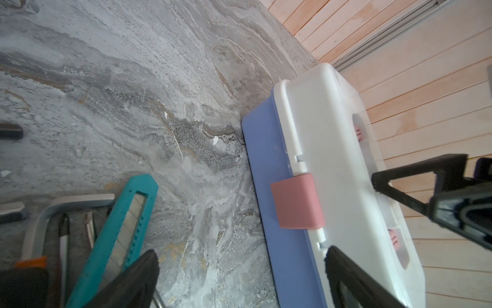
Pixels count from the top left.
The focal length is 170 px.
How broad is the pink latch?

approx. 2 in

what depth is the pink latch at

approx. 7 in

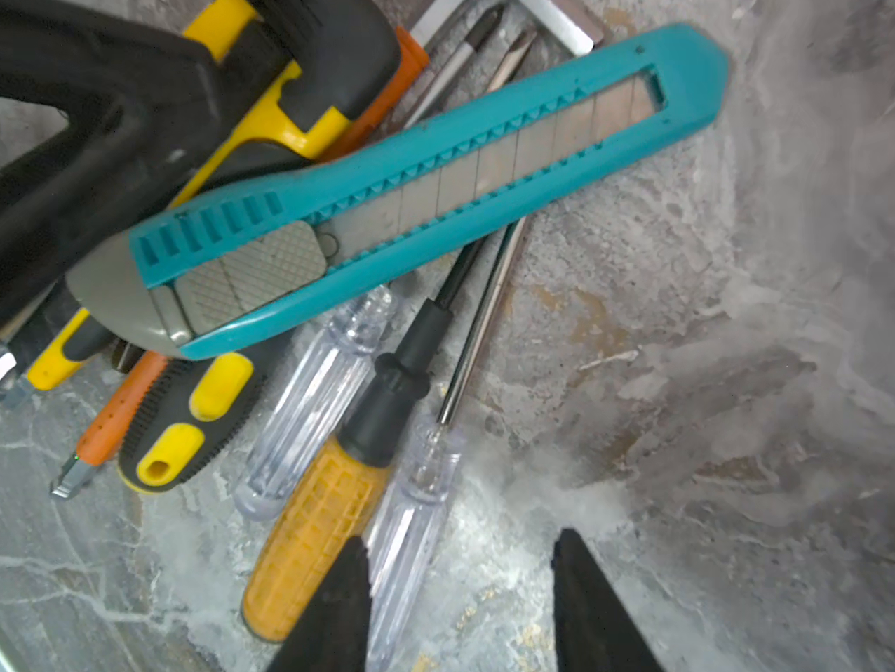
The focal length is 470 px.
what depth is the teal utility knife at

approx. 4 in

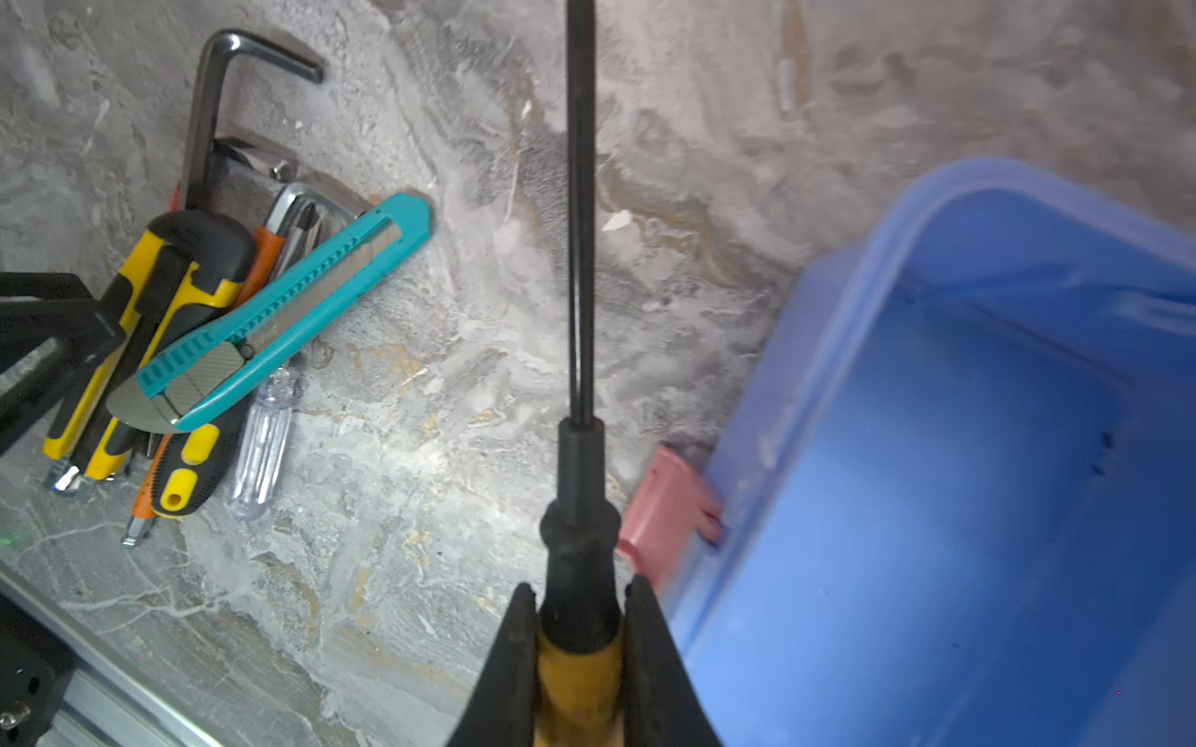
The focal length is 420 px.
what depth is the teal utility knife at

approx. 7 in

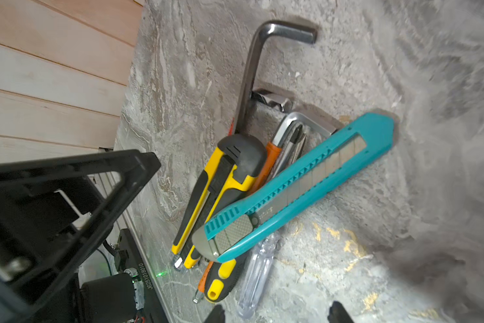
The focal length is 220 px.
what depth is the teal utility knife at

approx. 6 in

